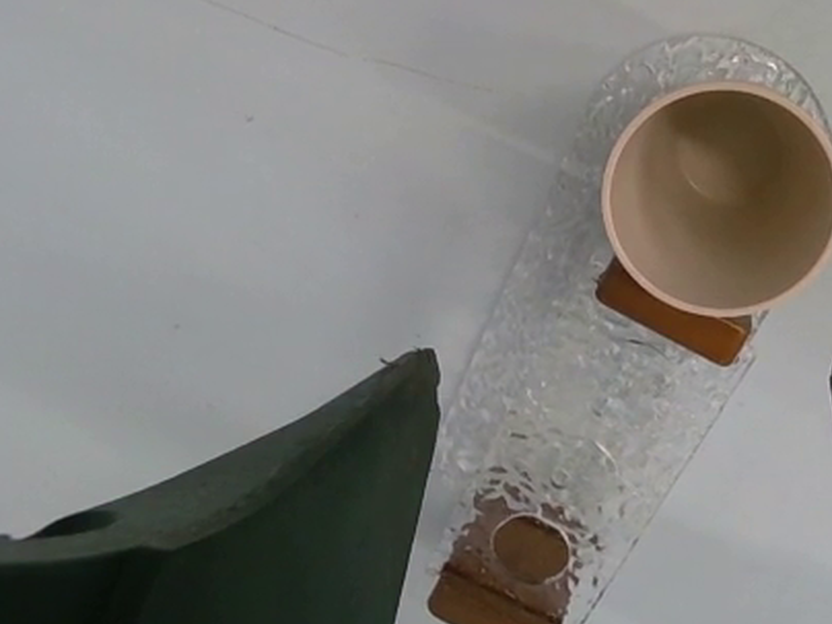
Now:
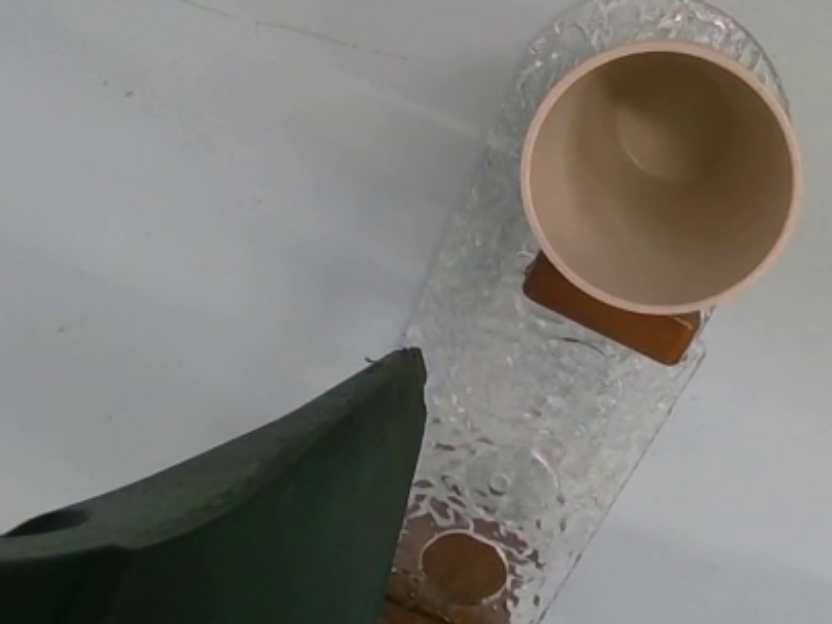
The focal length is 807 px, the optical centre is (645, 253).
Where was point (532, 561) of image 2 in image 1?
[592, 544]
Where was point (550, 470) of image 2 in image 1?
[612, 460]
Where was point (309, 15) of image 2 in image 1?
[410, 53]
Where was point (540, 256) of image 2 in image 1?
[614, 263]
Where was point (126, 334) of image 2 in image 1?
[232, 332]
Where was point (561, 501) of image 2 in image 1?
[621, 489]
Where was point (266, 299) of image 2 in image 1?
[358, 304]
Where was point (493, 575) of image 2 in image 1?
[556, 557]
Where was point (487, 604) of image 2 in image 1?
[549, 583]
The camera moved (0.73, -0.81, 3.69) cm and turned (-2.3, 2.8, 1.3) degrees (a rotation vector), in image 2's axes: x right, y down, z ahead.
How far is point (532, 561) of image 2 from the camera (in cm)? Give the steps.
Same point in image 1: (592, 544)
Lens distortion: small
Corrected for the turn = (592, 544) rotated by (2.3, -2.8, -1.3) degrees = (559, 511)
Disparity in y = 511 − 561 = -50 px
Pixels from centre = 511 − 253 = 258 px
Depth = (focal length × move down − pixels from centre × move ahead) ÷ disparity = (807 × (-0.81) − 258 × 3.69) ÷ (-50) = (-653.67 − 952.02) ÷ (-50) = -1605.69 ÷ (-50) = 32.1 cm
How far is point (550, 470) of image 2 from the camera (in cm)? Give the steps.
Same point in image 1: (612, 460)
Lens distortion: small
Corrected for the turn = (612, 460) rotated by (2.3, -2.8, -1.3) degrees = (577, 428)
Disparity in y = 428 − 470 = -42 px
Pixels from centre = 428 − 253 = 175 px
Depth = (focal length × move down − pixels from centre × move ahead) ÷ disparity = (807 × (-0.81) − 175 × 3.69) ÷ (-42) = (-653.67 − 645.75) ÷ (-42) = -1299.42 ÷ (-42) = 30.9 cm
